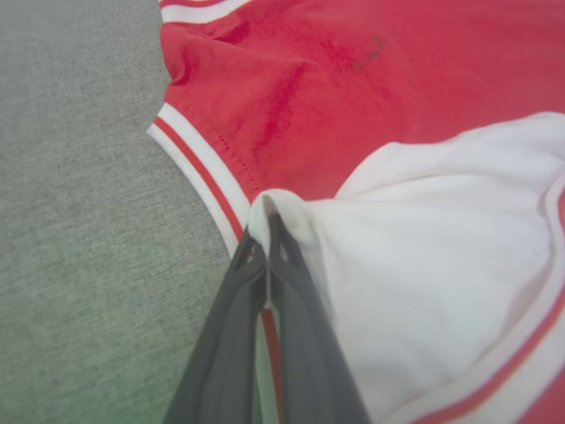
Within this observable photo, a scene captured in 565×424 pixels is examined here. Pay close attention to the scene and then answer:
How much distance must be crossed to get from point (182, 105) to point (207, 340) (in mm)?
102

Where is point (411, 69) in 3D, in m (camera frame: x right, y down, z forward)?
(0.063, -0.069, 0.136)

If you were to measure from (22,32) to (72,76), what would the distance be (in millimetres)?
64

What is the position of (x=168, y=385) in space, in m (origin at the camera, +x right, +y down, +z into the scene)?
(-0.036, 0.055, 0.090)

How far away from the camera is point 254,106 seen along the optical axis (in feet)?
0.40

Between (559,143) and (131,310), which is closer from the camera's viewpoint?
(131,310)

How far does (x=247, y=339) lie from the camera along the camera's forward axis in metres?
0.06

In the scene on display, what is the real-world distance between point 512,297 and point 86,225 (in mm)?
161

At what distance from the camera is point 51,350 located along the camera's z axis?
9.2cm

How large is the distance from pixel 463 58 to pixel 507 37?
3.3 cm

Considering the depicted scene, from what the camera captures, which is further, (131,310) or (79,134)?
(79,134)

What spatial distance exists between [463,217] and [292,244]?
0.229 feet

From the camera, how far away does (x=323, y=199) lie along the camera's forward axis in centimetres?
11.2

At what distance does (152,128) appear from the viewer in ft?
0.41

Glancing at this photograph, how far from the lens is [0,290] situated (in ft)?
0.32

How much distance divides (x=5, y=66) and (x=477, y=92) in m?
0.25

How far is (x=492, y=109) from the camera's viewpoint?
131 millimetres

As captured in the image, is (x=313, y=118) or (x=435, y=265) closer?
(x=435, y=265)

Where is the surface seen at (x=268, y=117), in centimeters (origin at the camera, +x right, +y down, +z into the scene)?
(-0.6, -4.0, 12.1)

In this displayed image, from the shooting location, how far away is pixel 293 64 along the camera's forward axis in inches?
5.06

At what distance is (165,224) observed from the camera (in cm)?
10.9
